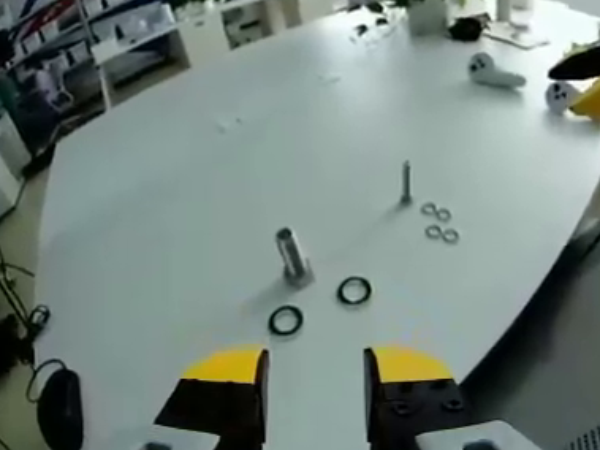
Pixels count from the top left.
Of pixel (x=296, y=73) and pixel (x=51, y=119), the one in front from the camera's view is pixel (x=296, y=73).
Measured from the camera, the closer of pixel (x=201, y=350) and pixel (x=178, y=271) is pixel (x=201, y=350).
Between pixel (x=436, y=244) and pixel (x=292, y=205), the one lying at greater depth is pixel (x=292, y=205).
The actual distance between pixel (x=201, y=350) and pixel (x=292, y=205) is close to 21 centimetres.
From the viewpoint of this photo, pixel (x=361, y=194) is 42 centimetres away.
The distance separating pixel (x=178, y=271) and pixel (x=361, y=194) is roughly 25 centimetres.
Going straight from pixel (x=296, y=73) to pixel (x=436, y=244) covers 60 centimetres.
